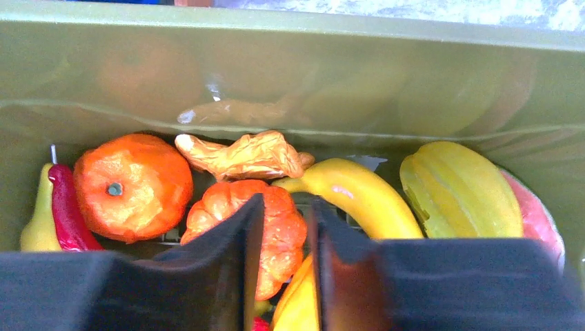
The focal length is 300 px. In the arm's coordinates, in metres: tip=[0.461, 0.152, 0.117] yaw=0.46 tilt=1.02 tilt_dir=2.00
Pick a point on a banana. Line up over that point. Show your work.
Banana: at (338, 179)
Where the gripper would land: (286, 203)
Error right in the image ≈ 0.034 m
Error up in the image ≈ 0.015 m
Image right, in the arm's axes = (cos(yaw), sin(yaw)) = (cos(0.46), sin(0.46)) = (0.896, 0.444)
Image up, in the arm's axes = (-sin(yaw), cos(yaw)) = (-0.444, 0.896)
Move = error right × image right + error up × image up = 0.034 × (0.896, 0.444) + 0.015 × (-0.444, 0.896) = (0.024, 0.029) m
Target = tip + move = (0.461, 0.152) + (0.024, 0.029) = (0.485, 0.181) m
Distance to move = √(0.024² + 0.029²) = 0.038 m
Lined up before the move (within 0.02 m)? 0.038 ≥ 0.02, so no
